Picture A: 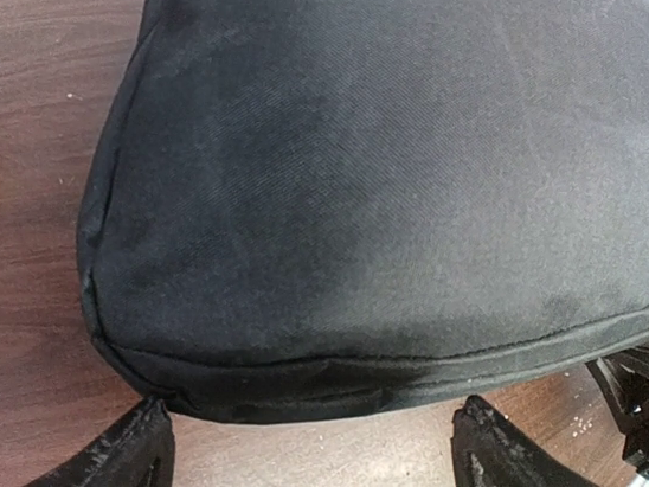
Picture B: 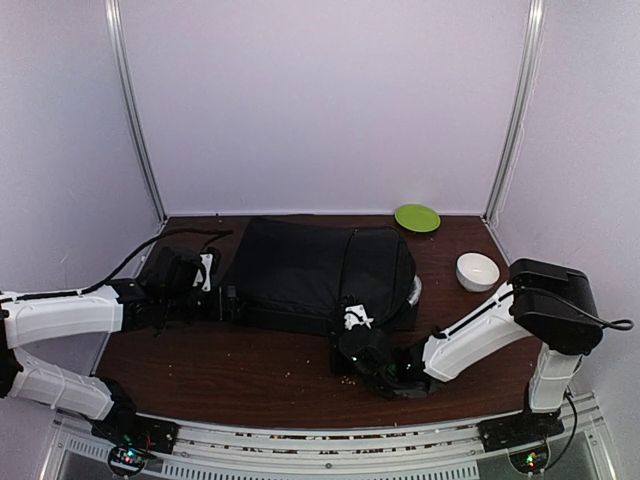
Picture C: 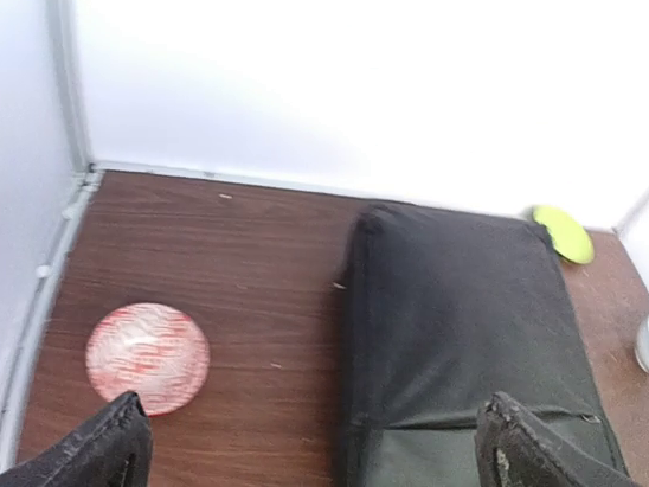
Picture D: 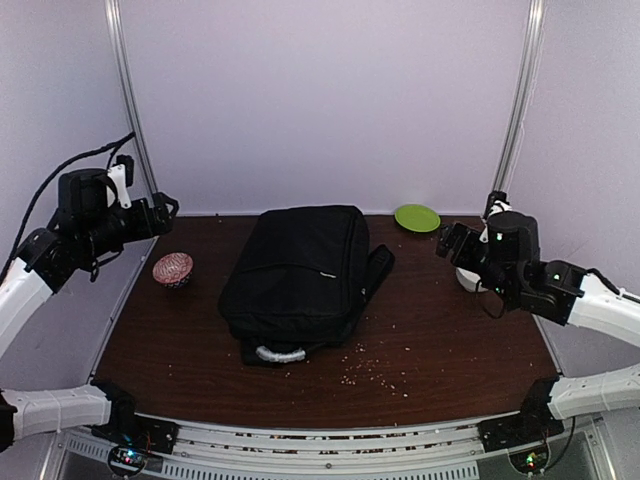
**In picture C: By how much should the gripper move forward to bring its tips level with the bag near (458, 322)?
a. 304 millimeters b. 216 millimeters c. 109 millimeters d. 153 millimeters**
b

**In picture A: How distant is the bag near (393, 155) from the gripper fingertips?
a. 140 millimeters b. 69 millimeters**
b

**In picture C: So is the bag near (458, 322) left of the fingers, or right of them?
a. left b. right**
b

